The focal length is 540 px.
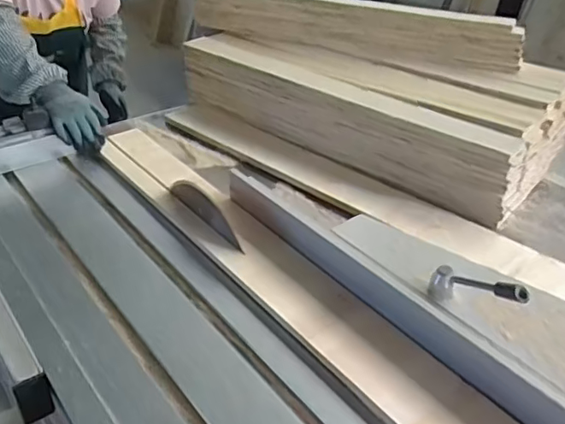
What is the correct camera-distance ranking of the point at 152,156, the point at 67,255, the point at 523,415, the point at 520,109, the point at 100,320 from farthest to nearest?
the point at 152,156, the point at 520,109, the point at 67,255, the point at 100,320, the point at 523,415

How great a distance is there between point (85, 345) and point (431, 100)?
28.77 inches

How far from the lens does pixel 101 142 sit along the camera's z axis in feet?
3.629

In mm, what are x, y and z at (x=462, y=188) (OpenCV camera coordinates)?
(310, -40, 937)

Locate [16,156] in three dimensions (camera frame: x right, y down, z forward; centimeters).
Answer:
(-52.3, -11.0, 106.2)

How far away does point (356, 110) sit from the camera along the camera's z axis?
1.027 metres

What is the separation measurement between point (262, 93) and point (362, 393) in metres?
0.695

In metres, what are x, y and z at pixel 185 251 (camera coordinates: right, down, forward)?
(-0.153, 0.063, 0.860)

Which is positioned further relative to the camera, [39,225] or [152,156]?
[152,156]

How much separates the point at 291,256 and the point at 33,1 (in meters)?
0.962

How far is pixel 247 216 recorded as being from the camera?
0.923 meters

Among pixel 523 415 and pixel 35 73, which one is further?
pixel 35 73

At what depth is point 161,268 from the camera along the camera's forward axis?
83.2 cm

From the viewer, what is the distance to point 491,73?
3.682ft

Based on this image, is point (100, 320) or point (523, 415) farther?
point (100, 320)

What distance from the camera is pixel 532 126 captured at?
0.929 metres

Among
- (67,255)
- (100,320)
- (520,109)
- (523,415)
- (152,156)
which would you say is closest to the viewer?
(523,415)

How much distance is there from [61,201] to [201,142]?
0.319 meters

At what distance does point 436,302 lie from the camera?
2.351ft

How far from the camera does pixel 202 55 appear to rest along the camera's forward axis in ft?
3.937

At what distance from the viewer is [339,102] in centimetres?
104.6

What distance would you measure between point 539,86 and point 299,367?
2.483 ft

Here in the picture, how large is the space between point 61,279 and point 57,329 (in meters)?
0.103
